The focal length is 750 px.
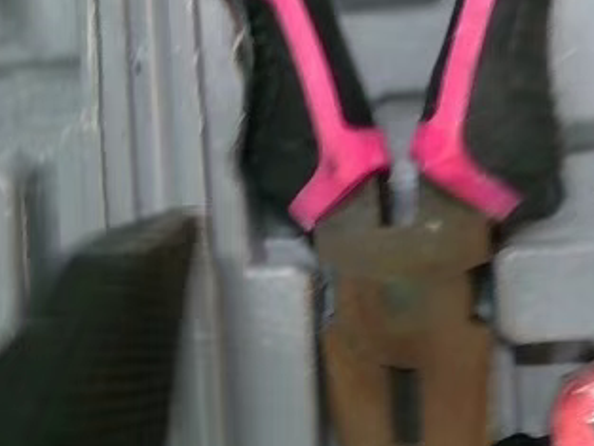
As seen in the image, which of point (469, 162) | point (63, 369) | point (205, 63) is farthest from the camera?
point (205, 63)

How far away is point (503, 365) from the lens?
0.113 meters

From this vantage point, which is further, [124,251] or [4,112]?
[4,112]

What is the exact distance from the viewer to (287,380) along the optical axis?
0.387ft

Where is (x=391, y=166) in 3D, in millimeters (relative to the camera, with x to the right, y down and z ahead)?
(15, -9, 119)

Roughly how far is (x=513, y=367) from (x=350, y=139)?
0.043 metres

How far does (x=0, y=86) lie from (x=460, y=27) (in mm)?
77

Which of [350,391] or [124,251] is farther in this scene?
[350,391]

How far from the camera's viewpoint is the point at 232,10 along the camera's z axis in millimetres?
121

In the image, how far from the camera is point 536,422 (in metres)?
0.114

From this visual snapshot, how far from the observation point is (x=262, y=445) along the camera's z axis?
118mm

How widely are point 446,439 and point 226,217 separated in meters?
0.047

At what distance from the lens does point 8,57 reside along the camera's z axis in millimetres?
129

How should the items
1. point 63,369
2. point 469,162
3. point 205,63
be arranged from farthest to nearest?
1. point 205,63
2. point 469,162
3. point 63,369

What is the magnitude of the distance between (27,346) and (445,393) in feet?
0.192

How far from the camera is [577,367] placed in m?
0.111

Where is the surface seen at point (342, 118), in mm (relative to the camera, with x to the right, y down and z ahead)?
(7, -15, 106)

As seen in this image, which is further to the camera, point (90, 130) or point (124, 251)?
point (90, 130)

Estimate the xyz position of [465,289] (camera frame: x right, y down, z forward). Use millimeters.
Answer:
(24, 9, 106)

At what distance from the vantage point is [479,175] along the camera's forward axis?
0.103m

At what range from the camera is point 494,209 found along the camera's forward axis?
0.104 metres

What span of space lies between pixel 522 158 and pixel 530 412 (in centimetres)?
4.0
